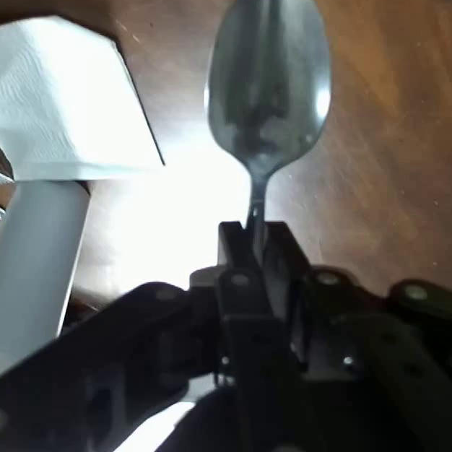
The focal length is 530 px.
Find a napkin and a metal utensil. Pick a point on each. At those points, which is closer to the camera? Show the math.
Napkin: pixel (35, 71), depth ≈ 38.5 cm
Metal utensil: pixel (266, 93), depth ≈ 15.8 cm
Compare the depths: 15.8 < 38.5
Answer: metal utensil
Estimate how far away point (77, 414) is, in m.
0.087
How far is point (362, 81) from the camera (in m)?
0.346
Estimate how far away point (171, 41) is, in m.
0.344
